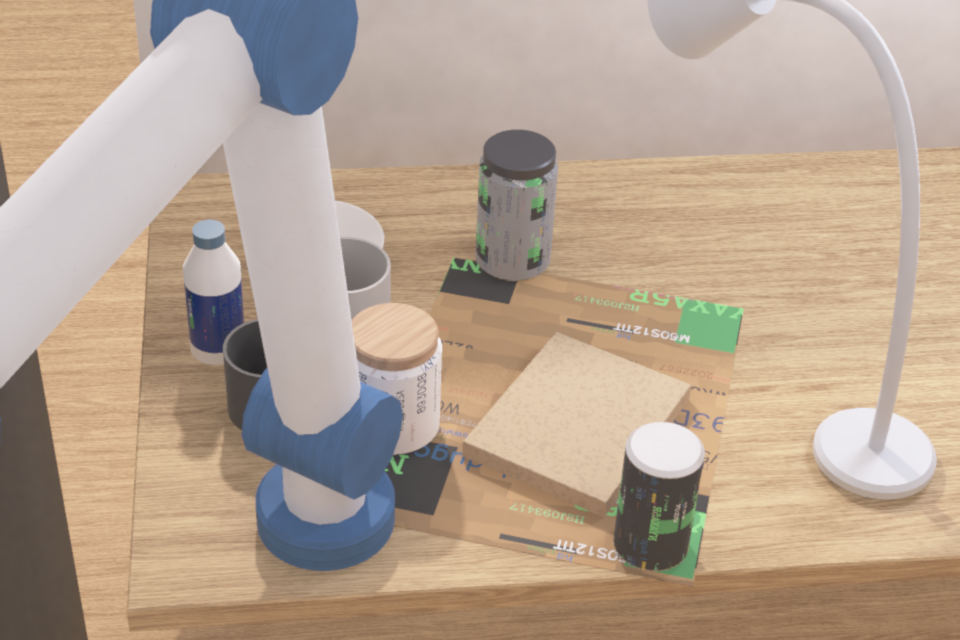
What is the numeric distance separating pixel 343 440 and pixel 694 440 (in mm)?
294

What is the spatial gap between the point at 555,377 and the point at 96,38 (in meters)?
2.476

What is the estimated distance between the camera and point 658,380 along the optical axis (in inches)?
62.80

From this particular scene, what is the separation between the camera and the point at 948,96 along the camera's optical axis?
205.8cm

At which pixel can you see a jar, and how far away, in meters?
(516, 204), 1.667 meters

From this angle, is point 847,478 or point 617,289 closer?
point 847,478

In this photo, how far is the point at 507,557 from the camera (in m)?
1.441

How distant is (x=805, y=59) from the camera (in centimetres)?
199.8

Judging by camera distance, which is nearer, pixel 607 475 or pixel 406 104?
pixel 607 475

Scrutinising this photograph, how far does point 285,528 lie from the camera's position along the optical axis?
1409 millimetres

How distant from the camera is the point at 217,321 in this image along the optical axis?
5.198 feet

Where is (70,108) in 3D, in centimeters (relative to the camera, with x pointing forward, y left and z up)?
(354.8, 87.6, 45.2)

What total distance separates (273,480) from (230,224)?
1.411ft

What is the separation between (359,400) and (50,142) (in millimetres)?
2286

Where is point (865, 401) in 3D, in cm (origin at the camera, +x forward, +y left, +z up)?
(161.4, -37.5, -7.9)

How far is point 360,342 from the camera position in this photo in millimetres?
1471

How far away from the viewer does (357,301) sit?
158.4cm

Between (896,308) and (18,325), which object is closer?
(18,325)
